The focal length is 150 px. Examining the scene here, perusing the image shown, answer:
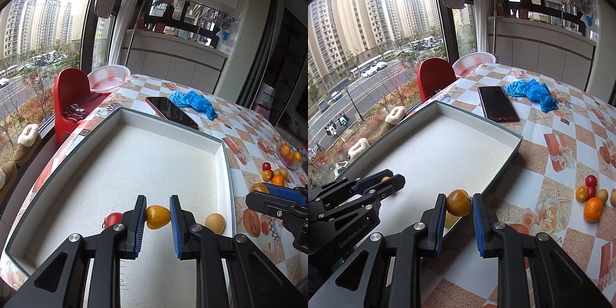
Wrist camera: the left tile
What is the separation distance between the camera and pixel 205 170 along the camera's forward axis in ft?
0.772

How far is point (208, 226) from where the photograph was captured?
0.477ft

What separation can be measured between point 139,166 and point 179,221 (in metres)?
0.133

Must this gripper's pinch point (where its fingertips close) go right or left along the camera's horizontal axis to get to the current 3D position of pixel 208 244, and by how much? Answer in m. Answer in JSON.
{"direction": "right", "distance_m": 0.025}

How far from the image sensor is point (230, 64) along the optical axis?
1.198m

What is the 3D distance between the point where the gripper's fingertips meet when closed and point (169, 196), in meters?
0.058

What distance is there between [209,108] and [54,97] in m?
0.791

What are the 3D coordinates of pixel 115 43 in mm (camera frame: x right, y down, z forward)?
(-422, -1196, 1213)

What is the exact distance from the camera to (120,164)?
207mm

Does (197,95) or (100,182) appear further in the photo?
(197,95)

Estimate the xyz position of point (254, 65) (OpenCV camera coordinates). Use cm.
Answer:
(110.2, -101.7, 112.5)

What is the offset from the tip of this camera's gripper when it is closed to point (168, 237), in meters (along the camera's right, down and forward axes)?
(0.012, 0.049, 0.012)

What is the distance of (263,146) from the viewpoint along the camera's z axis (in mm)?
380

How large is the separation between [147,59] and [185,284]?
1.737 m

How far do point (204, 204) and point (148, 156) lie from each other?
0.367ft

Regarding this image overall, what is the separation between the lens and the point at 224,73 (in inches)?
51.66

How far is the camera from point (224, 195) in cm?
18.0

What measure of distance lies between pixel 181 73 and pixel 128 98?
53.90 inches

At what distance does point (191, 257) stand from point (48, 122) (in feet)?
3.697

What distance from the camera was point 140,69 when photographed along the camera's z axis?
146.1cm

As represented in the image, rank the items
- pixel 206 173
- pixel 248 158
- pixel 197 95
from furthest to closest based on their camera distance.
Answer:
pixel 197 95, pixel 248 158, pixel 206 173

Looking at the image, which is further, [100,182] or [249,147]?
[249,147]

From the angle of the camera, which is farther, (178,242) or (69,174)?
(69,174)

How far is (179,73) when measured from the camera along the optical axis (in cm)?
146.2

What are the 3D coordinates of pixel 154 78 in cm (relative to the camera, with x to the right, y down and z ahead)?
(0.1, -34.4, 60.7)

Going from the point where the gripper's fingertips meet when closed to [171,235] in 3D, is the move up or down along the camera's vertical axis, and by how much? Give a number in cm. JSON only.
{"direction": "down", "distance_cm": 4.8}

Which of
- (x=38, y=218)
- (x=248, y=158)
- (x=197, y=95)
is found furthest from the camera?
(x=197, y=95)
